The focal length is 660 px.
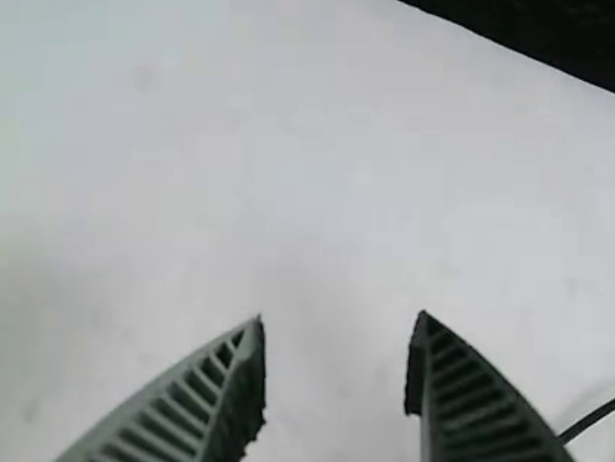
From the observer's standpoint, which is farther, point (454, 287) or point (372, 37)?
point (372, 37)

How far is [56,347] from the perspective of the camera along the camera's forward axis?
0.951 ft

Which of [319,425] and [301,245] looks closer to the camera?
[319,425]

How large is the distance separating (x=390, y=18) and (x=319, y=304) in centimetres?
23.7

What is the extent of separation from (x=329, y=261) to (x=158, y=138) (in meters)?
0.12

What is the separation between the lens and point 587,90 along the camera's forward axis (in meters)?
0.45

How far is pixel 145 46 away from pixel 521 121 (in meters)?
0.24

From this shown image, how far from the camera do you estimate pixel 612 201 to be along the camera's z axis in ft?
1.29

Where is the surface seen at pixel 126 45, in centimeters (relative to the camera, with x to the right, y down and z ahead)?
(-11.1, -11.4, 40.7)

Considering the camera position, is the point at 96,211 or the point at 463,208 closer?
the point at 96,211

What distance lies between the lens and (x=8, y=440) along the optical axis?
26.5 centimetres

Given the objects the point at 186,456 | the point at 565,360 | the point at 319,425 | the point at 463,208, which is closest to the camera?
the point at 186,456

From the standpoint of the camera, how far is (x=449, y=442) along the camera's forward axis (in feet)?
0.32

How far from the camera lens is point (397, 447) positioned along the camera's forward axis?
0.29 m

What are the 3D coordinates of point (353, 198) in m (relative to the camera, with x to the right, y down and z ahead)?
(0.025, -0.018, 0.364)

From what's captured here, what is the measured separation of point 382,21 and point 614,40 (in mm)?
244

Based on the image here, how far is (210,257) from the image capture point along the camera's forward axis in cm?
32.8

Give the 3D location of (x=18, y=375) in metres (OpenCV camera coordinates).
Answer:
(-0.121, 0.060, 0.280)

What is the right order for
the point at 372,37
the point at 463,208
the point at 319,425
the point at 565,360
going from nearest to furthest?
the point at 319,425
the point at 565,360
the point at 463,208
the point at 372,37

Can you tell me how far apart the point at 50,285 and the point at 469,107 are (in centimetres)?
26.9

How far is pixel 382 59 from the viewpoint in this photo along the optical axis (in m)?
0.43

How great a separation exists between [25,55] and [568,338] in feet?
1.11

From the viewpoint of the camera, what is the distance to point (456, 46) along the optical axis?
45.5 cm
